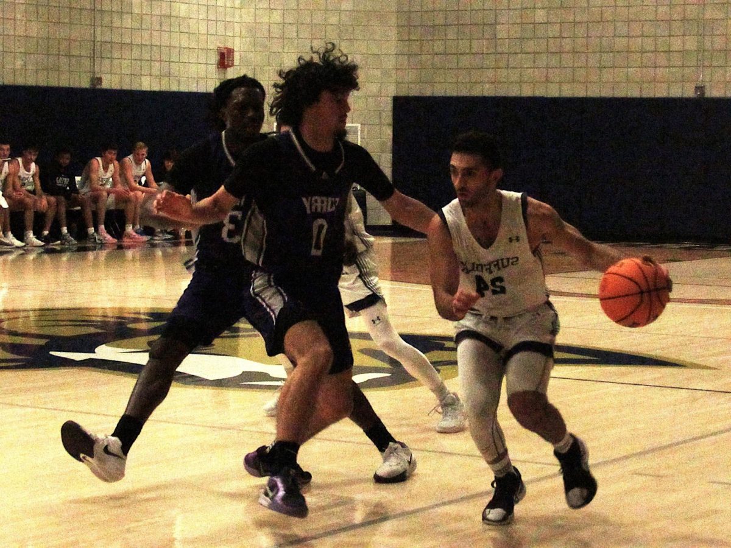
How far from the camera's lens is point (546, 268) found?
1477 cm

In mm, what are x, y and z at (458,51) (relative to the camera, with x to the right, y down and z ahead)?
(1427, -3421, 20125)

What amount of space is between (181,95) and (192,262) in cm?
1390

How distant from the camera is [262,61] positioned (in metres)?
20.2

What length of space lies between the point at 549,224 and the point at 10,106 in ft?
44.9

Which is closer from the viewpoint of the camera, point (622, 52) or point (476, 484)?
point (476, 484)

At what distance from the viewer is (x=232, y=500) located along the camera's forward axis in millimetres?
4824

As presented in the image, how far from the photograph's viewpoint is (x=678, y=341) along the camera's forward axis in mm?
9234

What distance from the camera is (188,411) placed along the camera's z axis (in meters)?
6.54

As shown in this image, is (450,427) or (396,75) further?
(396,75)

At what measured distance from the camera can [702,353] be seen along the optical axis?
865 centimetres

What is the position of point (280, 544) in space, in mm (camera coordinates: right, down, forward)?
(-273, 869, 4215)

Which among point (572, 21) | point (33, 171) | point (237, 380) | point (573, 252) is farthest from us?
point (572, 21)

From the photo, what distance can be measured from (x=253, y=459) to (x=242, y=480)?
10cm

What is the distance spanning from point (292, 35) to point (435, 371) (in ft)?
47.4

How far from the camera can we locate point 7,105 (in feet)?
56.2

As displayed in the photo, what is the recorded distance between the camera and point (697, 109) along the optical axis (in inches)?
727

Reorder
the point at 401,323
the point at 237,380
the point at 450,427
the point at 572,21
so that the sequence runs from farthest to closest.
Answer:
the point at 572,21
the point at 401,323
the point at 237,380
the point at 450,427

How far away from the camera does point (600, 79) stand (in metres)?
19.2

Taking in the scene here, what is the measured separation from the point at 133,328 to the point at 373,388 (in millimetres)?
2789

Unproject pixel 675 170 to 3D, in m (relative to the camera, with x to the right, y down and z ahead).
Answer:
(4.45, -1.48, 18.81)

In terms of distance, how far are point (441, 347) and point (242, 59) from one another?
40.1 ft

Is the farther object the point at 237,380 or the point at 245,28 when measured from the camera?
the point at 245,28
